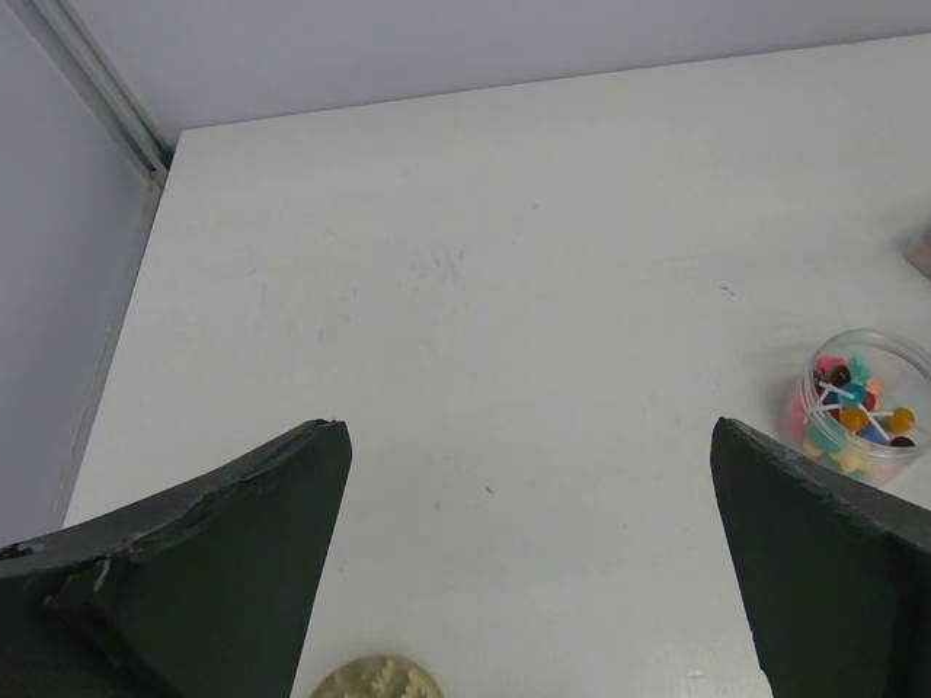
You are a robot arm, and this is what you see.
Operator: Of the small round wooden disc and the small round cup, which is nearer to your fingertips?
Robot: small round wooden disc
